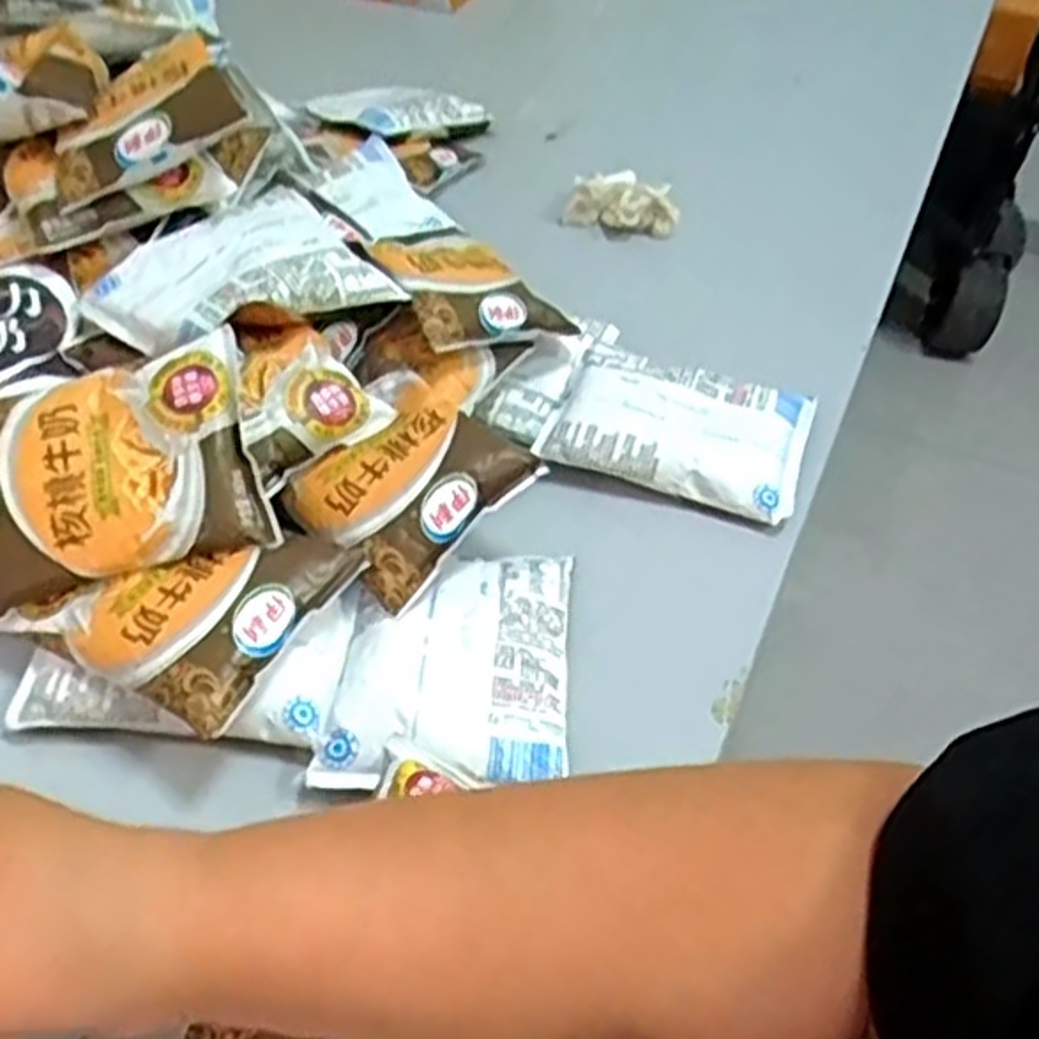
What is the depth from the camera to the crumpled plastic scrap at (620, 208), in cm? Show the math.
Edges: (570, 194), (679, 213)
Actual size parallel to the image plane ≈ 7.4 cm
Size in pixels = √((679 - 570)² + (213 - 194)²) = 111 px
Focal length ≈ 1070 px
Distance from the camera = focal length × actual size / size in pixels = 1070 × 7.4 / 111 = 71.3 cm
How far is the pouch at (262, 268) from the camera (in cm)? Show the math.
Edges: (81, 314), (355, 253)
Actual size parallel to the image plane ≈ 13.2 cm
Size in pixels = √((355 - 81)² + (314 - 253)²) = 281 px
Distance from the camera = focal length × actual size / size in pixels = 1070 × 13.2 / 281 = 50.3 cm
